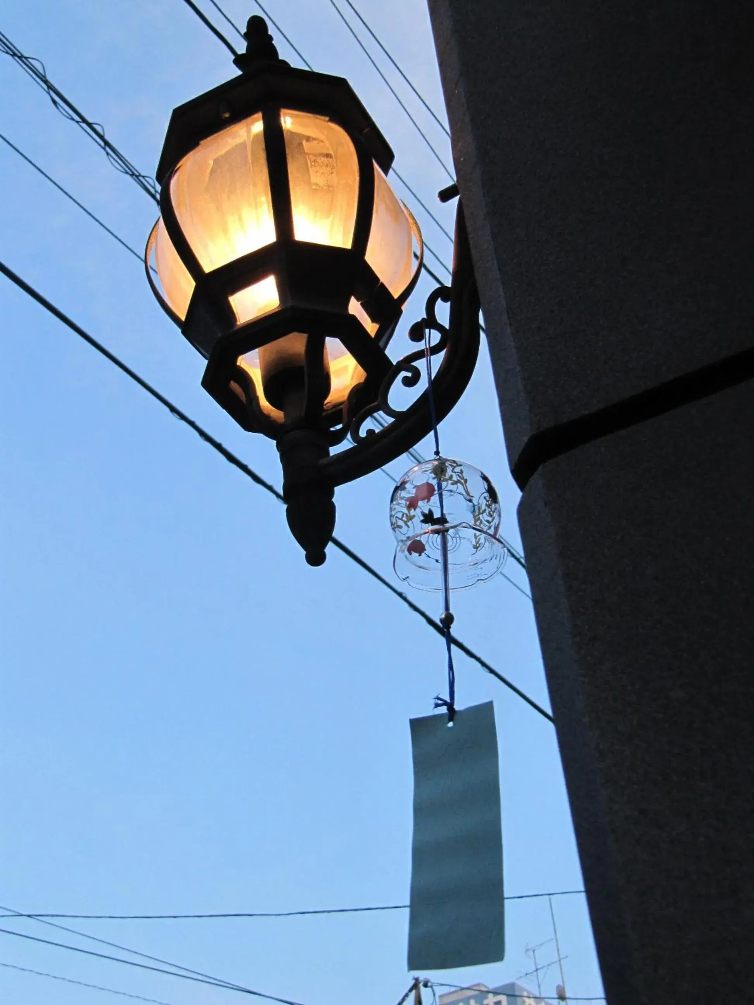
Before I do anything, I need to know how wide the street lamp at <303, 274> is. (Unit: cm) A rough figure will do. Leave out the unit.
26
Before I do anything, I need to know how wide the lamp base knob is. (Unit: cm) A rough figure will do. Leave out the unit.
4
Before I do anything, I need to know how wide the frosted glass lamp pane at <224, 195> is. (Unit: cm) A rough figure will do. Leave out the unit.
9
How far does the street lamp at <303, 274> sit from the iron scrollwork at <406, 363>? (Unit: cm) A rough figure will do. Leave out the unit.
11
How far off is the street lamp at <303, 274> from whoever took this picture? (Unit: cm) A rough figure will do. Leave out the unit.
136
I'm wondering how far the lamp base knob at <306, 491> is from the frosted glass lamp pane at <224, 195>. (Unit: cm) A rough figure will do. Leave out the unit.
27
